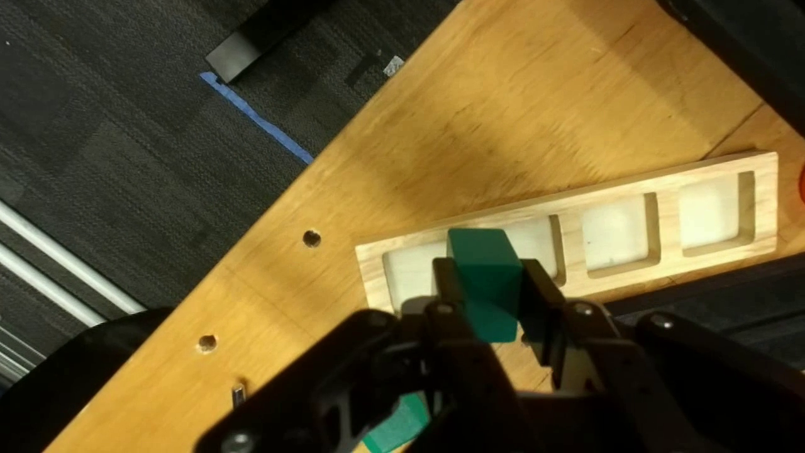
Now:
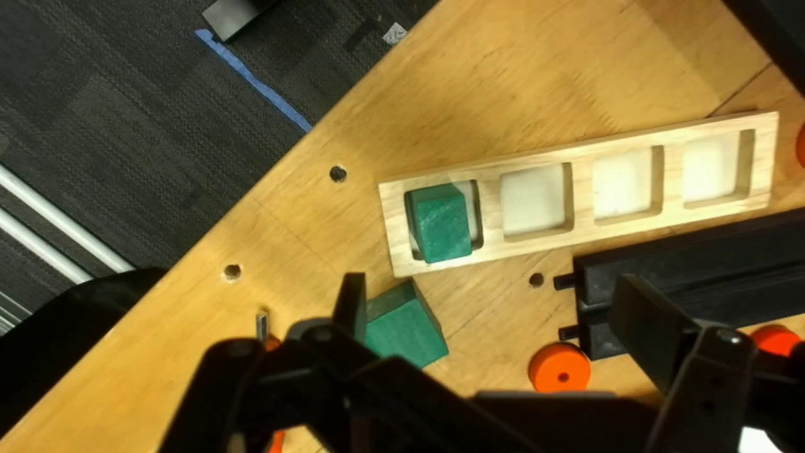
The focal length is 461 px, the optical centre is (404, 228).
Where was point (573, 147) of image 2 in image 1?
[557, 199]
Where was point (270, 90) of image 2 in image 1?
[274, 128]
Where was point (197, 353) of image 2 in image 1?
[173, 430]
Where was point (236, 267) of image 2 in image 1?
[211, 337]
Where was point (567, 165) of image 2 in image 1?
[553, 217]
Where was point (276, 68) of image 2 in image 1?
[279, 106]
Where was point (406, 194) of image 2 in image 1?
[384, 255]
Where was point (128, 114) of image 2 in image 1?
[137, 158]
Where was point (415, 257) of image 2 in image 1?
hidden
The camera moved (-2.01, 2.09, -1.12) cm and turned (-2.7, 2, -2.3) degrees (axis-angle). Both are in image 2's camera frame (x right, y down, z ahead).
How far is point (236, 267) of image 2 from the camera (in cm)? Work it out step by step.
Match in image 1: (211, 337)
Lens distortion: small
Corrected for the turn = (211, 337) rotated by (2.7, -2, 2.3) degrees = (190, 308)
Shift in x = 190 - 236 = -46 px
Pixels from centre = 190 - 404 = -214 px
Depth = (focal length * move right - pixels from centre * move ahead) / shift = (461 * (-2.01) - (-214) * (-1.12)) / (-46) = (-926.61 - 239.68) / (-46) = -1166.29 / (-46) = 25.4 cm
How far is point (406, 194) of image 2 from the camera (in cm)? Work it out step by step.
Match in image 1: (384, 255)
Lens distortion: small
Corrected for the turn = (384, 255) rotated by (2.7, -2, 2.3) degrees = (367, 232)
Shift in x = 367 - 406 = -39 px
Pixels from centre = 367 - 404 = -37 px
Depth = (focal length * move right - pixels from centre * move ahead) / shift = (461 * (-2.01) - (-37) * (-1.12)) / (-39) = (-926.61 - 41.44) / (-39) = -968.05 / (-39) = 24.8 cm
